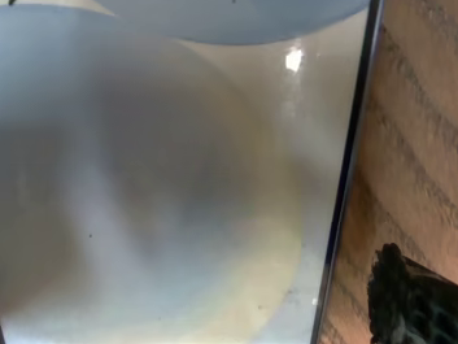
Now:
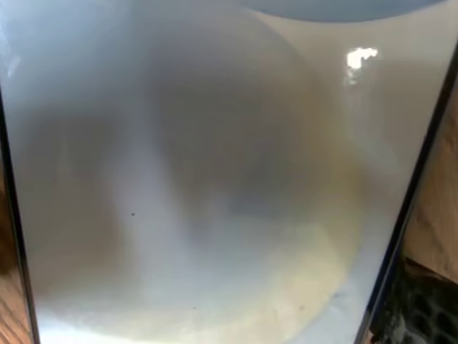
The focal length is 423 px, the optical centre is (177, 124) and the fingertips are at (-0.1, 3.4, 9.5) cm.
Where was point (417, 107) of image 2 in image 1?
[337, 108]
